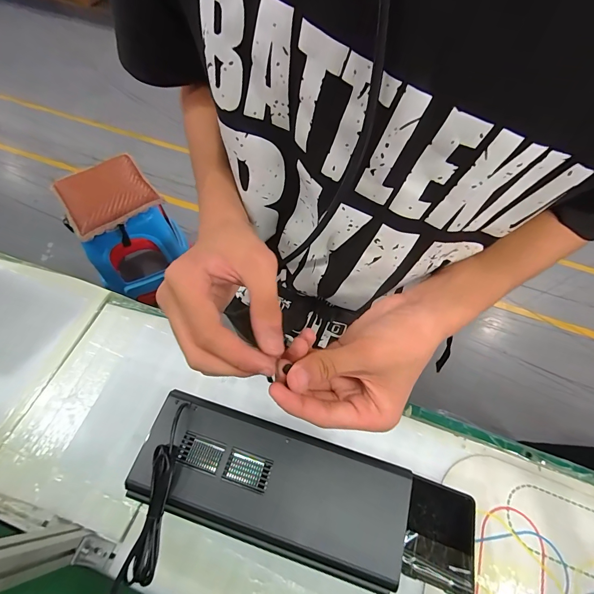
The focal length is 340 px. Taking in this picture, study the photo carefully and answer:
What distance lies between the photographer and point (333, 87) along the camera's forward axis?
0.19 metres

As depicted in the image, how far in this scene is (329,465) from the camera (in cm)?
45.3

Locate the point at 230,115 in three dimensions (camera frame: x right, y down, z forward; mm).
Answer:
(-48, -129, 241)

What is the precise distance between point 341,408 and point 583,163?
20.6cm

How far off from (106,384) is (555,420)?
73.40 inches

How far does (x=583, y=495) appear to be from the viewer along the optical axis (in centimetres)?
61.6

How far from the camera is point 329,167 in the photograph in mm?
226

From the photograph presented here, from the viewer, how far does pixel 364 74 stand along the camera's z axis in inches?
7.15

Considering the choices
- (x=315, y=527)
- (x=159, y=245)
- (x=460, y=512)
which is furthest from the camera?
(x=159, y=245)

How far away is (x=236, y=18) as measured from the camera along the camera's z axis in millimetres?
199

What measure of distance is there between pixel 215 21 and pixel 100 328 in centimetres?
68.7

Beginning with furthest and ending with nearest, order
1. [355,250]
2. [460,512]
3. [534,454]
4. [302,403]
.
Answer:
1. [534,454]
2. [460,512]
3. [355,250]
4. [302,403]

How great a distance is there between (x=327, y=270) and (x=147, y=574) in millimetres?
399

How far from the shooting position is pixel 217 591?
1.698 feet

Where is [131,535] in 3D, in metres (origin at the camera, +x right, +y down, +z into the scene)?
(-0.271, 0.390, 0.553)

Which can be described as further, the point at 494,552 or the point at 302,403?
the point at 494,552

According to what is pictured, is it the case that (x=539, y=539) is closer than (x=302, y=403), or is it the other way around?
(x=302, y=403)

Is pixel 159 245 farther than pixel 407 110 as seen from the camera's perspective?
Yes

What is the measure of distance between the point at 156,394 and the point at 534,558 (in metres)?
0.73

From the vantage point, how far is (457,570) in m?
0.51

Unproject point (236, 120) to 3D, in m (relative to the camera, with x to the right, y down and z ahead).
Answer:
(-0.043, -0.127, 0.243)

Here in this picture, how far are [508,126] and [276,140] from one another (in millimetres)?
148

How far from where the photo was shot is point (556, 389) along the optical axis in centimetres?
166.9
